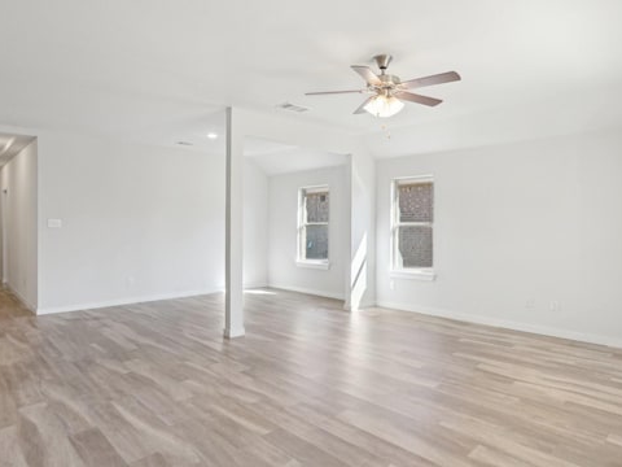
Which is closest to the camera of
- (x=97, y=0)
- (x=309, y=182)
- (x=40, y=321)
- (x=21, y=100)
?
(x=97, y=0)

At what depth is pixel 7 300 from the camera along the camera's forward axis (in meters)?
7.63

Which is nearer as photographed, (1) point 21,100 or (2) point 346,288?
(1) point 21,100

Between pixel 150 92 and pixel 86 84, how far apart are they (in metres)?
0.57

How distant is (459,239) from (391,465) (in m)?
4.10

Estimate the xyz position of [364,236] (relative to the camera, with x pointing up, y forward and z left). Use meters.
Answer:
(-0.05, 6.88, -0.83)

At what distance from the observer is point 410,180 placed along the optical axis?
667 cm

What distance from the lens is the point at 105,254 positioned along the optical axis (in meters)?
7.04

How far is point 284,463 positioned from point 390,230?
15.7 feet

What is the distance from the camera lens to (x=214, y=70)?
3.89 meters

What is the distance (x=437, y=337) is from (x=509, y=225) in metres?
1.71

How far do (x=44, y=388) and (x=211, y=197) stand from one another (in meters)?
5.01

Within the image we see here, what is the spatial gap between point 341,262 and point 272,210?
82.5 inches

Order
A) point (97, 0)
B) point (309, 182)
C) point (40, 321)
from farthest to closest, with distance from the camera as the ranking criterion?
point (309, 182) > point (40, 321) > point (97, 0)

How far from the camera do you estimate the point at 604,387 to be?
3.47m

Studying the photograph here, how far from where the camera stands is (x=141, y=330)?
218 inches

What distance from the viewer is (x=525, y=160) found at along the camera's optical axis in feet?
17.5

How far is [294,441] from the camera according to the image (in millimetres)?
2693

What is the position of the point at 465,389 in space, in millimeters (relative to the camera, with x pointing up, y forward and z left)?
(-1215, 3464, -1207)

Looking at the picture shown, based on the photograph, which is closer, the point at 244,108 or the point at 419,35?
the point at 419,35

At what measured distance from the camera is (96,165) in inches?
272

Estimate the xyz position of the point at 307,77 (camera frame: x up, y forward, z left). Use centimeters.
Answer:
(138, 398, 2)

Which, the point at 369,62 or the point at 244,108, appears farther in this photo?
the point at 244,108
